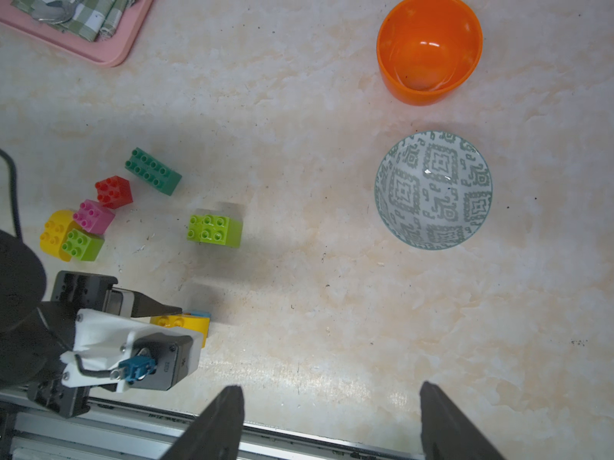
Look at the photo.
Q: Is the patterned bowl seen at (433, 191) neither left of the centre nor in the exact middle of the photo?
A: Yes.
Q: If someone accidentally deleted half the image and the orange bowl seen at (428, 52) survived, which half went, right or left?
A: Left.
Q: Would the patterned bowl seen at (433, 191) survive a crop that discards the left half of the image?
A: Yes.
